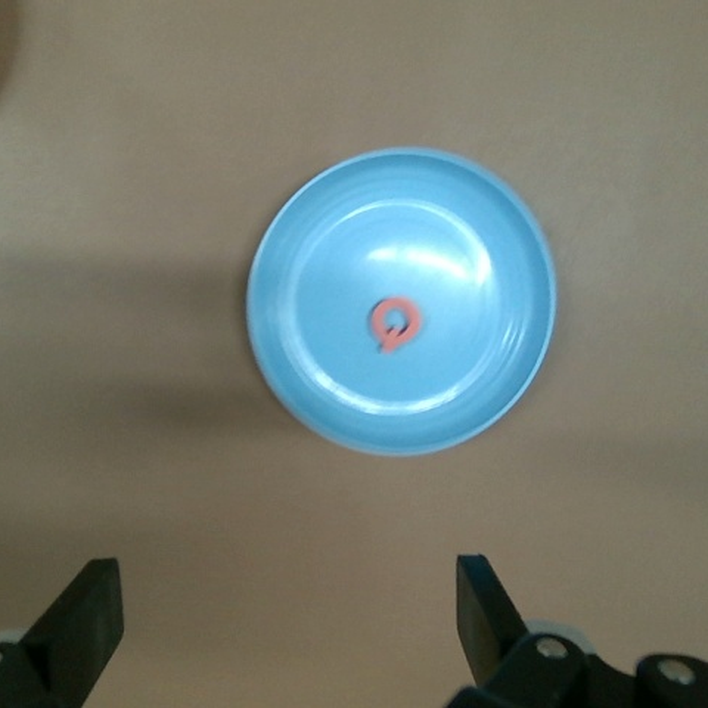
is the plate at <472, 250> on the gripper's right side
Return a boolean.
True
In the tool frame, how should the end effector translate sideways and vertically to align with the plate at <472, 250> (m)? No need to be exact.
It's 0.11m right and 0.10m up in the gripper's frame.
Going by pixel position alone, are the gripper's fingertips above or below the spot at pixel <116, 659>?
In the camera image, the gripper's fingertips are above the spot at pixel <116, 659>.
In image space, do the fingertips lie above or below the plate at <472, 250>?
In the picture, the fingertips are below the plate at <472, 250>.
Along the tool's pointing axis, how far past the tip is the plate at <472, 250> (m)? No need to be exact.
That'd be 0.23m.
